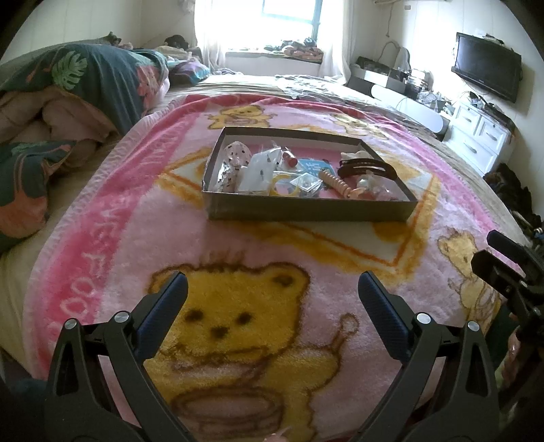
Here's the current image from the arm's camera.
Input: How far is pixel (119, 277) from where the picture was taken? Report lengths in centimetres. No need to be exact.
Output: 17 centimeters
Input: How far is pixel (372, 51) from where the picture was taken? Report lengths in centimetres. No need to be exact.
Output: 205 centimeters
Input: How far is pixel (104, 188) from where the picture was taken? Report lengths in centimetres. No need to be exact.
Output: 28 centimeters
